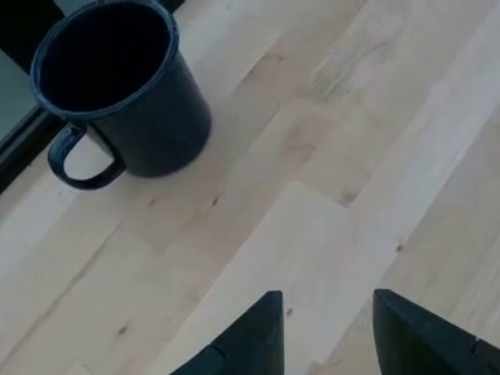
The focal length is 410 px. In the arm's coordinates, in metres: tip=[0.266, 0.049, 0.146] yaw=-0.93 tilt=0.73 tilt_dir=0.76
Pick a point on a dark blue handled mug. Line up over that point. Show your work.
Dark blue handled mug: pixel (114, 83)
Spot straight below the gripper: (332, 355)
Offset right in the picture ≈ -0.162 m
Offset up in the picture ≈ 0.202 m
Picture right, in the arm's axes = (cos(yaw), sin(yaw)) = (cos(-0.93), sin(-0.93)) = (0.598, -0.802)
Picture up, in the arm's axes = (-sin(yaw), cos(yaw)) = (0.802, 0.598)
Move = offset right · picture right + offset up · picture up = -0.162 · (0.598, -0.802) + 0.202 · (0.802, 0.598) = (0.065, 0.251) m
Target = tip + move = (0.266, 0.049) + (0.065, 0.251) = (0.331, 0.300) m
Distance to move = √(0.065² + 0.251²) = 0.259 m
Already lined up (within 0.02 m)? 0.259 ≥ 0.02, so no
